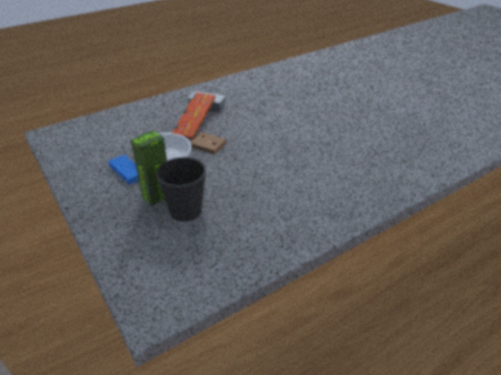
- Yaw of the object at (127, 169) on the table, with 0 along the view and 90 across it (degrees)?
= 42
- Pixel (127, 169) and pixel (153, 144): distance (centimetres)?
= 16.1
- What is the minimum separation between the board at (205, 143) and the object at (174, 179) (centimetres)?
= 15.4
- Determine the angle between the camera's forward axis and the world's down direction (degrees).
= 51
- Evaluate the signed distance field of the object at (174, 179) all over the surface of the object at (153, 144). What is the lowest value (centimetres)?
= 1.0
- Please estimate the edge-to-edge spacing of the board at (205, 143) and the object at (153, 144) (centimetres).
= 14.6
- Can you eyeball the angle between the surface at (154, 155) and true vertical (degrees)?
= 0
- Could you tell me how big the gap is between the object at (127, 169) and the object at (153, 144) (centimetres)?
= 5.0
